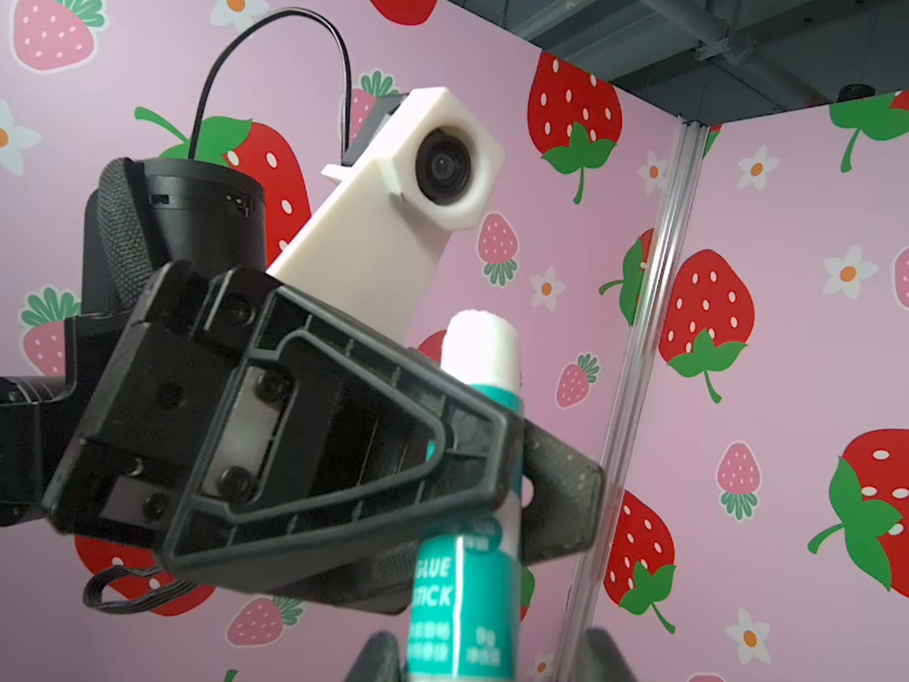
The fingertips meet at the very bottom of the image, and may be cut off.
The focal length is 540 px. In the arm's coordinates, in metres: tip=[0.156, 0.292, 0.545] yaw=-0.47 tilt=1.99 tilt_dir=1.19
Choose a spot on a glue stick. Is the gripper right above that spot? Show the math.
Glue stick: at (465, 610)
Where the gripper would land: (488, 666)
Offset right in the image: about -0.006 m
Offset up in the image: about -0.005 m (measured in the arm's xy plane; from this camera angle, the point appears above the landing spot)
Image right, in the arm's axes = (cos(yaw), sin(yaw)) = (cos(-0.47), sin(-0.47)) = (0.892, -0.453)
Image up, in the arm's axes = (-sin(yaw), cos(yaw)) = (0.453, 0.892)
Move = offset right * image right + offset up * image up = -0.006 * (0.892, -0.453) + (-0.005) * (0.453, 0.892) = (-0.008, -0.002) m
New position = tip + move = (0.156, 0.292) + (-0.008, -0.002) = (0.148, 0.290) m
Distance to move = sqrt((-0.008)^2 + (-0.002)^2) = 0.008 m
Lined up (within 0.02 m)? 0.008 < 0.02, so yes
